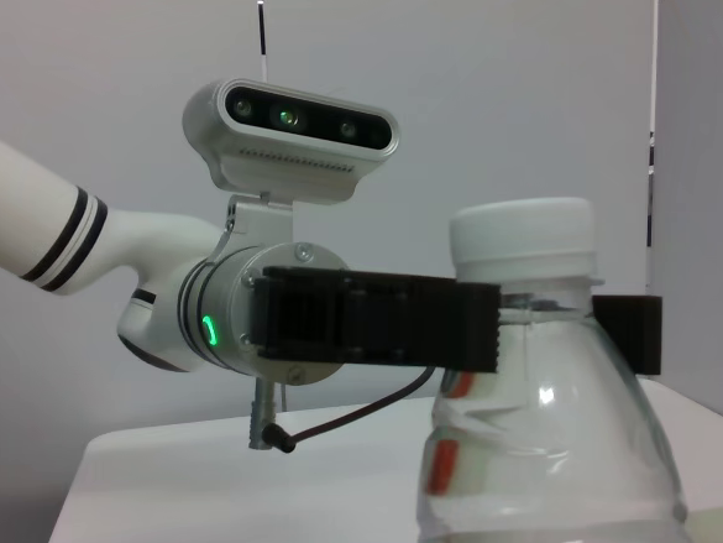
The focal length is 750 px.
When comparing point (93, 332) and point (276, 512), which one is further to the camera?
point (93, 332)

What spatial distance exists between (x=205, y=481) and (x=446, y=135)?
15.81 inches

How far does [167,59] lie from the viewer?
27.71 inches

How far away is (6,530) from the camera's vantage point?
30.01 inches

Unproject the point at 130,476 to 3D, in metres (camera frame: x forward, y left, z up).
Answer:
(0.638, 0.195, -0.173)

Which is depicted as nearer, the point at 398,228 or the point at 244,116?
the point at 244,116

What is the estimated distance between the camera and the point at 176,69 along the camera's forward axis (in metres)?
0.707

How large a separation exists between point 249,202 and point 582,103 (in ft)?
1.796

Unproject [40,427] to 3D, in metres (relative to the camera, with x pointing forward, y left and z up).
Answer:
(0.748, 0.318, -0.154)

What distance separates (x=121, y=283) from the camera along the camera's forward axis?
735 mm

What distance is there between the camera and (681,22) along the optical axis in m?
0.726

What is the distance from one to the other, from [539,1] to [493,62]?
0.072 metres

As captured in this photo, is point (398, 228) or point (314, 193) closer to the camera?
point (314, 193)

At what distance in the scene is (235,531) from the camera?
0.544m

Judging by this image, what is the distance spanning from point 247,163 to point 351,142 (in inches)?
1.65

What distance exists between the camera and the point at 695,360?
75.2 centimetres

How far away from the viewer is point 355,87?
73.4 centimetres

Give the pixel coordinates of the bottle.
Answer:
[534,424]
